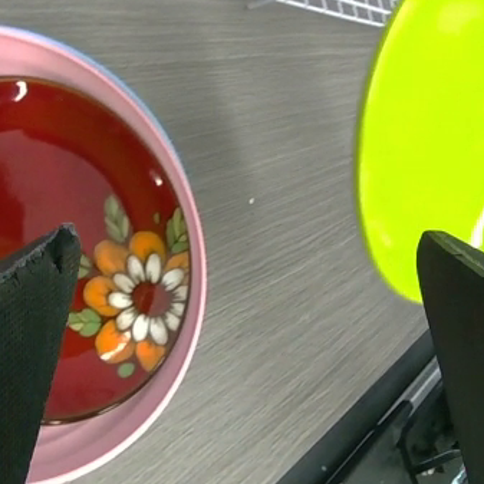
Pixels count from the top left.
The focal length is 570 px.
Based on the image, should the gripper go left or right to retreat from the green plate located at x=476, y=59?
left
After a forward step of 40 mm, would the gripper's fingertips sit beyond the green plate located at x=476, y=59? Write 1 for yes and 0 for no.
0
